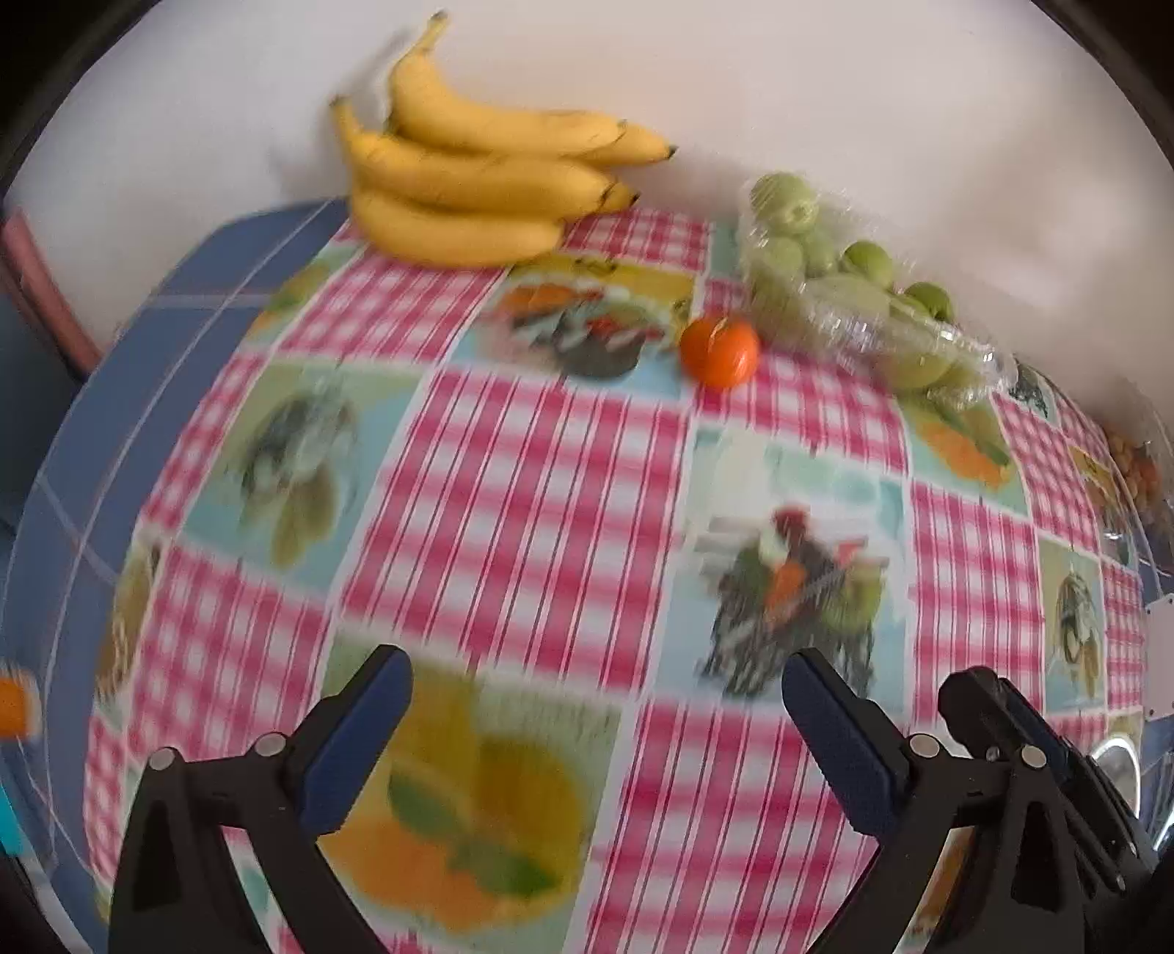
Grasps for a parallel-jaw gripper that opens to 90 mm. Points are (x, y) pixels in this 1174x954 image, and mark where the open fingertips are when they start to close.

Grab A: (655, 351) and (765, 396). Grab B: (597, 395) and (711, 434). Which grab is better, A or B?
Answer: A

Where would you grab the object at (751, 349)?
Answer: [[661, 350], [762, 392]]

